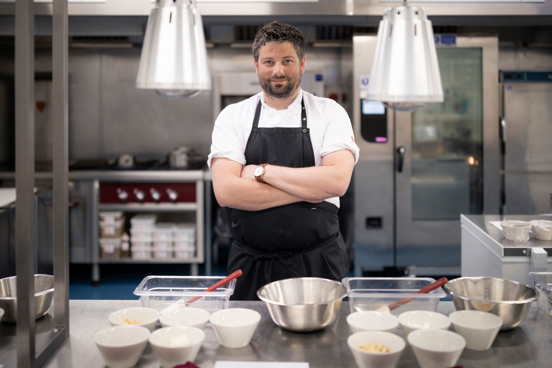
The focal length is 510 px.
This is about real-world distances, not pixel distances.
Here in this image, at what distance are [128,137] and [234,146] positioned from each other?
10.9ft

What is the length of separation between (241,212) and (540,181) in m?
3.32

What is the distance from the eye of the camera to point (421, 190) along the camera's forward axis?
14.3 feet

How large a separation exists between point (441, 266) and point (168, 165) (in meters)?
2.57

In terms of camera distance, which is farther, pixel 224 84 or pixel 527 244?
pixel 224 84

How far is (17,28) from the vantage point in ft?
3.47

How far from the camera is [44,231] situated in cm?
414

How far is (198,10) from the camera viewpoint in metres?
1.24

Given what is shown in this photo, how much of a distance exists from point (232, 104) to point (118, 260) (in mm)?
2571

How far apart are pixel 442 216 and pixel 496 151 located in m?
0.70

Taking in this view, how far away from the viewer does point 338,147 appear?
204cm

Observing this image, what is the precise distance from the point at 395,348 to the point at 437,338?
127 millimetres

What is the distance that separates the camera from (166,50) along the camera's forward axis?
1.20 metres

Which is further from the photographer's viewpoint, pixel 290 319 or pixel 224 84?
pixel 224 84

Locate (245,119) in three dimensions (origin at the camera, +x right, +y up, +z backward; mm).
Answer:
(-131, 275, -2158)

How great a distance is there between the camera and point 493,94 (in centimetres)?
420

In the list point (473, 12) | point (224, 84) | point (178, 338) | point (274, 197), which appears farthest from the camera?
point (224, 84)

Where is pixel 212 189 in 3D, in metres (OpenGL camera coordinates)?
(-0.57, -0.05, -4.59)

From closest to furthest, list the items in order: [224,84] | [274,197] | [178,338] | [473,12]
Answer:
[178,338] < [274,197] < [473,12] < [224,84]

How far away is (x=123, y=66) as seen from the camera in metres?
5.06

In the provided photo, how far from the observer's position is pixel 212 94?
511 centimetres

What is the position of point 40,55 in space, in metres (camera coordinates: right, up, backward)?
(-2.28, 1.24, -4.89)

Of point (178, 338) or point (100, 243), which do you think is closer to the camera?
point (178, 338)
